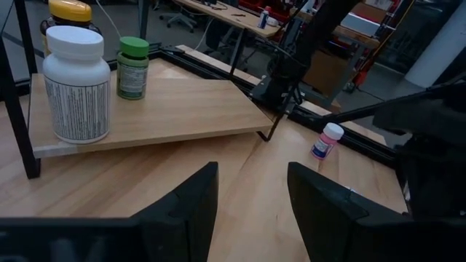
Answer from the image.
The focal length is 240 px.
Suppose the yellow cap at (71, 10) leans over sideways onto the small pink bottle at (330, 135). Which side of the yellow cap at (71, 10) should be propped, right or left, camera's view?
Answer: Right
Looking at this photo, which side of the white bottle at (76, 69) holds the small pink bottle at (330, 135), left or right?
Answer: Right
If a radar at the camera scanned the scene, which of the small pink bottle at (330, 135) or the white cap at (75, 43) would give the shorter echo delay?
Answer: The white cap
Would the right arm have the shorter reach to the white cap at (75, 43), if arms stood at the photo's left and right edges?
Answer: No
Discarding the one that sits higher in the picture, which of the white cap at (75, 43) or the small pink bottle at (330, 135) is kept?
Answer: The small pink bottle
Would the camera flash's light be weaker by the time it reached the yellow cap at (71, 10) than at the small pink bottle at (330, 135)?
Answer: No
